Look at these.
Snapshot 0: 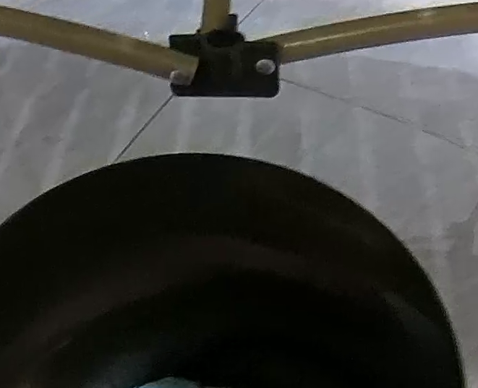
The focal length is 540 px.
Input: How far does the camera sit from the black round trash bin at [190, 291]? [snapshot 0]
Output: 31.5 centimetres.
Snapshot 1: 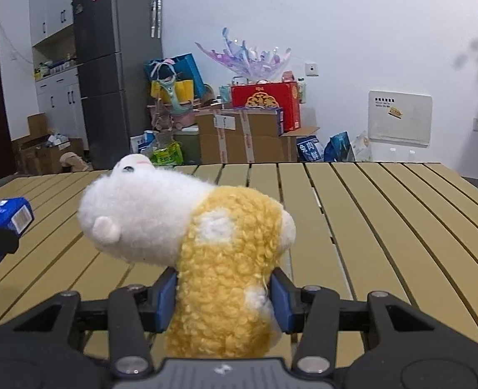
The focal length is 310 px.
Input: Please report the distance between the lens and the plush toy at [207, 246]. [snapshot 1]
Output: 12.9 centimetres.
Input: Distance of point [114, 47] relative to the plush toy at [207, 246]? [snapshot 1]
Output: 231.0 centimetres.
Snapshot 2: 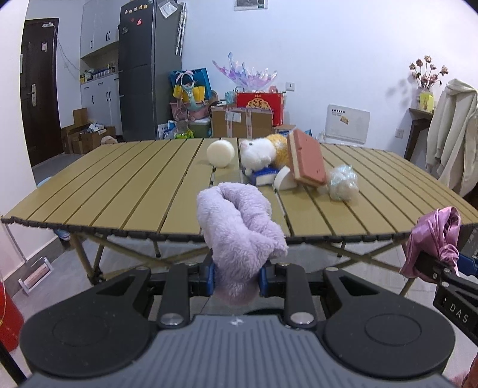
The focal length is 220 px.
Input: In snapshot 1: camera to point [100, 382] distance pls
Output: 4.7 centimetres.
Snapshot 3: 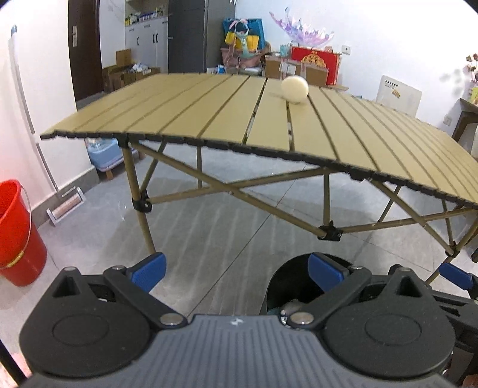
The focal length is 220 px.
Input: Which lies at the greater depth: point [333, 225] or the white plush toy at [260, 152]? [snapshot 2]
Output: The white plush toy at [260, 152].
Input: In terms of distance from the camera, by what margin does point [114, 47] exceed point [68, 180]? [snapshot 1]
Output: 126.1 centimetres.
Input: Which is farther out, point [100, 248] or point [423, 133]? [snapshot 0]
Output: Point [423, 133].
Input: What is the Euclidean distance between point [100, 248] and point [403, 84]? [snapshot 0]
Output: 59.0 centimetres.
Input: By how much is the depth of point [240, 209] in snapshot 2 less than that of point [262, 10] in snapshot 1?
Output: 180.5 centimetres.
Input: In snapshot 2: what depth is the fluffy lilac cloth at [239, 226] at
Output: 12.1 centimetres.
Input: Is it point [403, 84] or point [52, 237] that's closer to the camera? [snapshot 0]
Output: Point [52, 237].
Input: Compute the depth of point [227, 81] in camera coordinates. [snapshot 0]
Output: 23.8 centimetres.
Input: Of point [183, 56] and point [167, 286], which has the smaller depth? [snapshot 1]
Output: Point [167, 286].
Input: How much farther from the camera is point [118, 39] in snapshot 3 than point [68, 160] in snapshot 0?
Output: 172.5 centimetres.
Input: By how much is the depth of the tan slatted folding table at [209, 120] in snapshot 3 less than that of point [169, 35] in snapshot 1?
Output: 199.7 centimetres.
